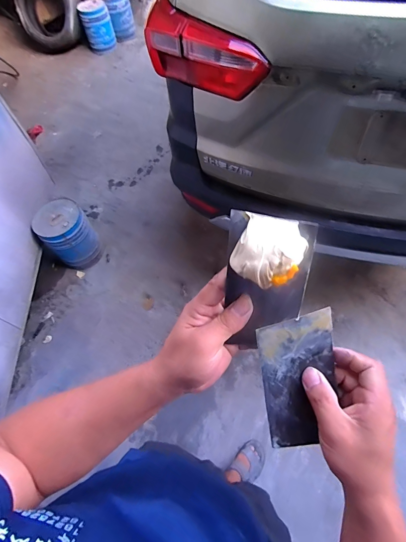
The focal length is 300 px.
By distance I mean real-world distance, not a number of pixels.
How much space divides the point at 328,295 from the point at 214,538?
1481mm

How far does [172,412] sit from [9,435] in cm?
116.5

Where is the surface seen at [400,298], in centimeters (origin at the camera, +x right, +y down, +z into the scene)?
(104.4, 14.4, 159.5)

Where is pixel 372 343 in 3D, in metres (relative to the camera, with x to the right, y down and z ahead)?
(0.885, 0.377, 1.569)

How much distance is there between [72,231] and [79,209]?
13.1 centimetres

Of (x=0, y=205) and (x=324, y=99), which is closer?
(x=324, y=99)

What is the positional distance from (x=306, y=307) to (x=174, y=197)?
1.088 meters

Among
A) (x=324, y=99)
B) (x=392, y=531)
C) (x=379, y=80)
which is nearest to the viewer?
(x=392, y=531)

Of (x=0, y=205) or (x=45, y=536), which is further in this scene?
(x=0, y=205)

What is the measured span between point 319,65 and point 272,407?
29.78 inches

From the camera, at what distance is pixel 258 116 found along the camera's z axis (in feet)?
2.841

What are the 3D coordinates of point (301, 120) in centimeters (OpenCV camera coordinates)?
(27.2, -41.7, 83.4)

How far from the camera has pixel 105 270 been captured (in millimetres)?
1847

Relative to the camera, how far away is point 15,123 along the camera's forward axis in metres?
1.596

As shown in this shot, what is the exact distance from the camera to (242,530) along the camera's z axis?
12.87 inches

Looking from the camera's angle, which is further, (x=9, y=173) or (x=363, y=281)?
(x=363, y=281)

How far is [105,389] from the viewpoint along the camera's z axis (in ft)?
0.996

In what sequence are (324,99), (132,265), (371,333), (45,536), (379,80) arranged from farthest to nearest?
(132,265)
(371,333)
(324,99)
(379,80)
(45,536)

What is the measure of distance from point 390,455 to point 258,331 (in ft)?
0.500

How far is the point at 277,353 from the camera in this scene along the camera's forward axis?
0.988ft

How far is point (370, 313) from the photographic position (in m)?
1.596

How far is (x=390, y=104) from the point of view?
710 millimetres

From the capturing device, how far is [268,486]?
114.5 cm
